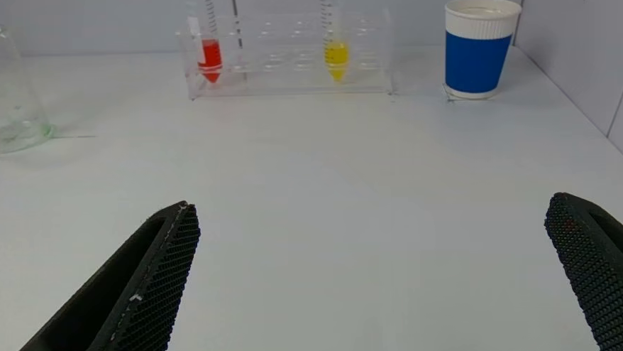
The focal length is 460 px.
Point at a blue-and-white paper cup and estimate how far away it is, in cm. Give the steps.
Location: (480, 16)
Endpoints: (445, 47), (508, 47)
Apparent span = 508 - 445 = 63 px
Real span ~ 6.2 cm
Distance = focal length * real span / apparent span = 460 * 6.2 / 63 = 45.3 cm
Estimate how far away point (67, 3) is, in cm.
63.4
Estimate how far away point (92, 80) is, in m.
0.591
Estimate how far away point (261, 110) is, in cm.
50.0
